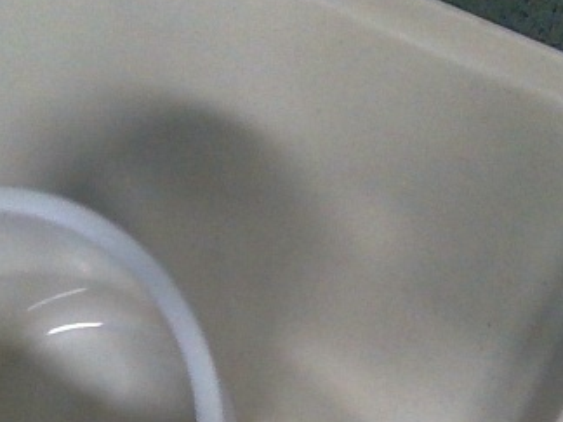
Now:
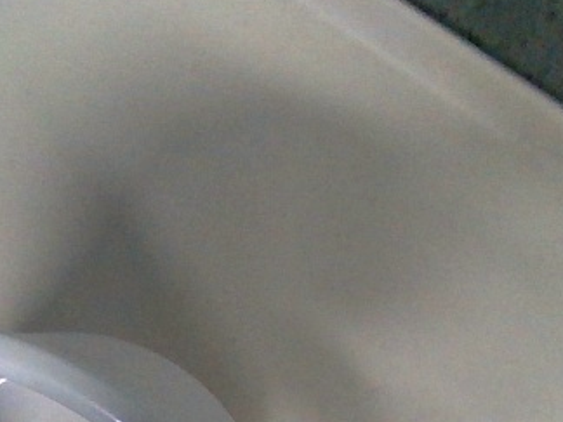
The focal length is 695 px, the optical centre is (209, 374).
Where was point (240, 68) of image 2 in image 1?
[196, 27]
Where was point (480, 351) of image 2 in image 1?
[425, 219]
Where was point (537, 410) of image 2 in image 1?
[481, 260]
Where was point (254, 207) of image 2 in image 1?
[220, 131]
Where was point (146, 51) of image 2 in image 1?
[119, 25]
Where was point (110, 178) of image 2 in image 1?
[99, 125]
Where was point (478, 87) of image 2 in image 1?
[390, 9]
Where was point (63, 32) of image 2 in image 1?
[51, 20]
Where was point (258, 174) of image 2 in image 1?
[220, 105]
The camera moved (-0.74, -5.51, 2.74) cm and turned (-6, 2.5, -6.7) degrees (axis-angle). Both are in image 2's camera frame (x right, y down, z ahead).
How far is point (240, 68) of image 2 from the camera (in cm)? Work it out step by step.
Match in image 1: (196, 27)
Lens distortion: small
Corrected for the turn = (196, 27) rotated by (6, -2.5, 6.7) degrees = (211, -70)
Disparity in y = -70 - 68 = -138 px
Pixels from centre = -70 - 374 = -444 px
Depth = (focal length * move down - pixels from centre * move ahead) / disparity = (695 * (-5.51) - (-444) * 2.74) / (-138) = (-3829.45 - (-1216.56)) / (-138) = -2612.89 / (-138) = 18.9 cm
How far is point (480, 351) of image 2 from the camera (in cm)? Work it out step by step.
Match in image 1: (425, 219)
Lens distortion: small
Corrected for the turn = (425, 219) rotated by (6, -2.5, 6.7) degrees = (419, 169)
Disparity in y = 169 - 351 = -182 px
Pixels from centre = 169 - 374 = -205 px
Depth = (focal length * move down - pixels from centre * move ahead) / disparity = (695 * (-5.51) - (-205) * 2.74) / (-182) = (-3829.45 - (-561.7)) / (-182) = -3267.75 / (-182) = 18.0 cm
